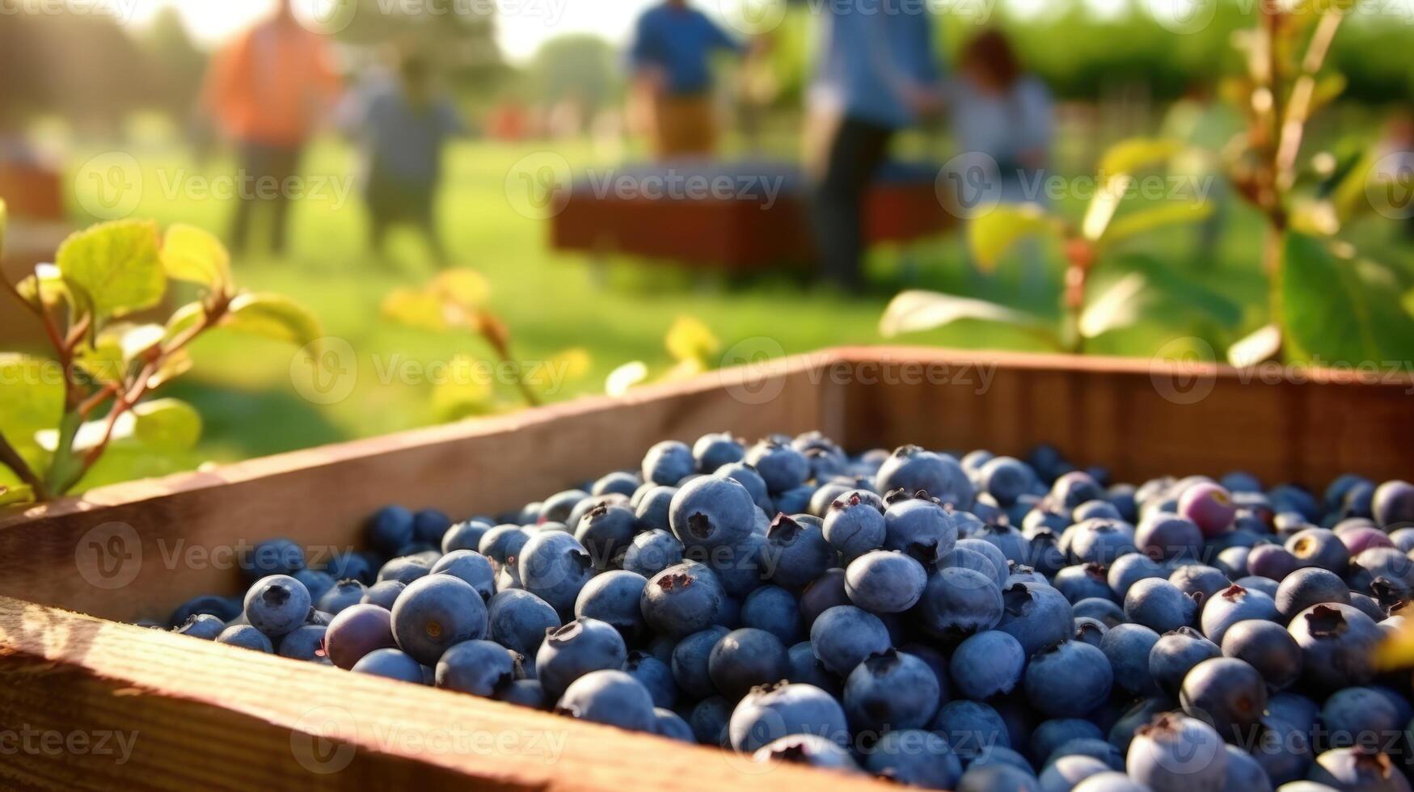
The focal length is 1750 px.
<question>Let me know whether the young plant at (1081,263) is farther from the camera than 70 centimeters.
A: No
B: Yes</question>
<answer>A</answer>
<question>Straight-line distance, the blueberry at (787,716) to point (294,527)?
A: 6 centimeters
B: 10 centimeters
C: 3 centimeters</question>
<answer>B</answer>
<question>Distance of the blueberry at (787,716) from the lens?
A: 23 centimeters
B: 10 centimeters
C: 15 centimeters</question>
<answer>A</answer>
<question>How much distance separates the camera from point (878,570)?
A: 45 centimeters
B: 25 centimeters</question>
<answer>B</answer>
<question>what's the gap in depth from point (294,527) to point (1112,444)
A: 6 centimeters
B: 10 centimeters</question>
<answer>A</answer>
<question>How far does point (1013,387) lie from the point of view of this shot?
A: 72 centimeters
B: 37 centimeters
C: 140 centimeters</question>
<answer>B</answer>
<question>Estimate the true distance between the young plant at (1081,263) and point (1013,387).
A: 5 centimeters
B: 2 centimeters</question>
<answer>A</answer>
